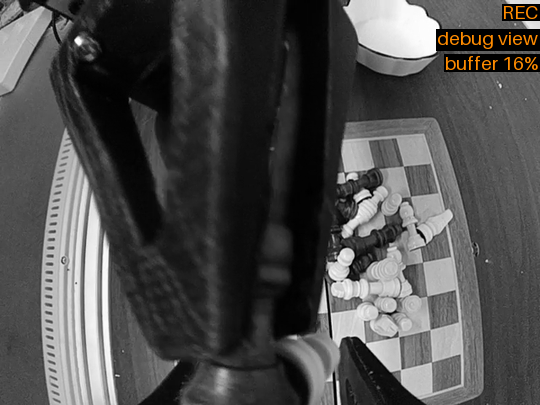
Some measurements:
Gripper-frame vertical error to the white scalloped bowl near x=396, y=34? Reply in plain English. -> Estimate: 16.6 cm up.
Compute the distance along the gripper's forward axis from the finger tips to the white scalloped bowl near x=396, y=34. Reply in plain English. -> Approximately 32.3 cm.
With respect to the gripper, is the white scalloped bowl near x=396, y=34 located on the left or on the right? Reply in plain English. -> The white scalloped bowl near x=396, y=34? right.
